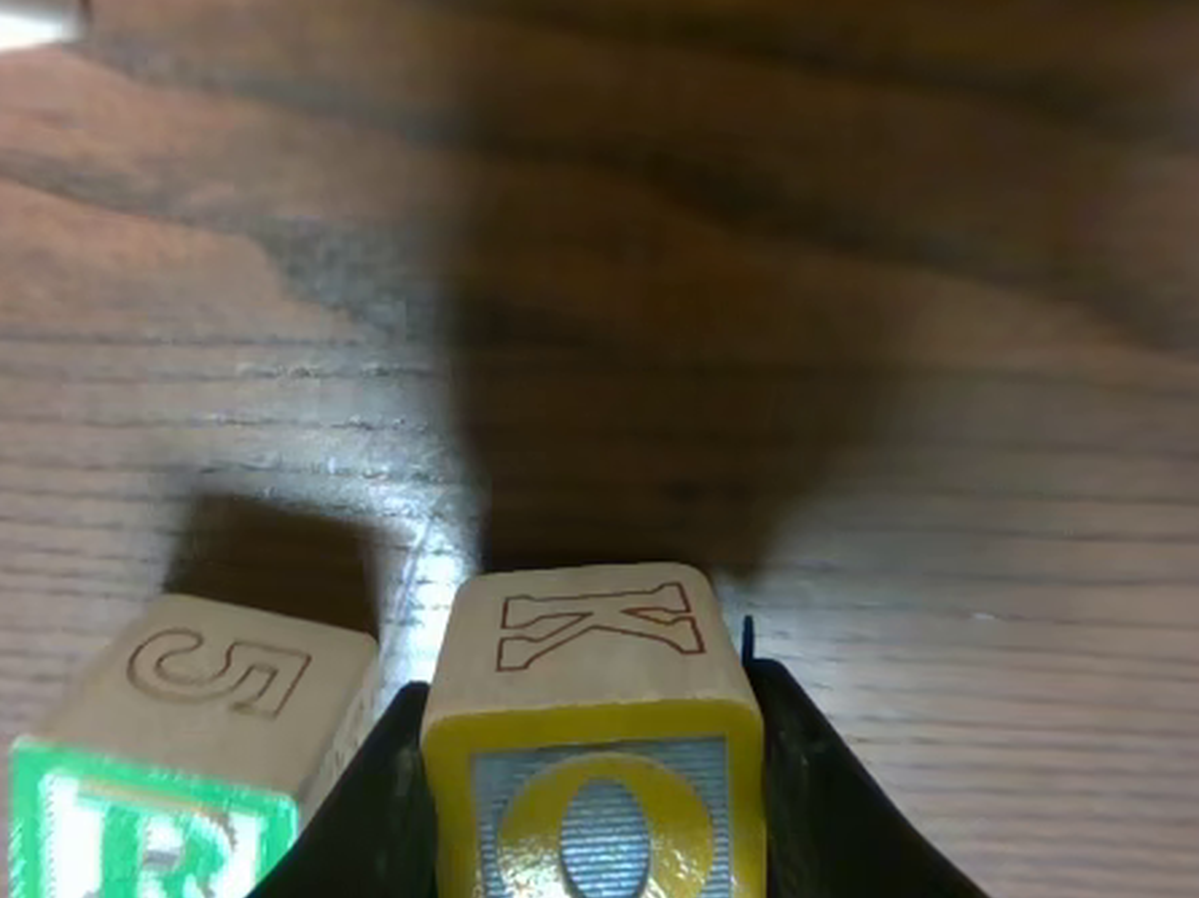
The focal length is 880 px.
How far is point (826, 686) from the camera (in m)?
0.113
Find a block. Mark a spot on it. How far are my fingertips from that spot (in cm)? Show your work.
Where the fingertips would meet: at (567, 757), depth ≈ 9.5 cm
Block: at (592, 721), depth ≈ 7.8 cm
Forward = object depth - fingertip depth = 7.8 - 9.5 = -1.7 cm
Right of the fingertips ≈ 0.2 cm
Down from the fingertips ≈ -0.9 cm
Total distance = √(forward² + right² + down²) = √((-1.7)² + 0.2² + (-0.9)²) = 1.9 cm
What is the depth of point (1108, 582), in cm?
10.6
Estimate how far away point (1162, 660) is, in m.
0.109
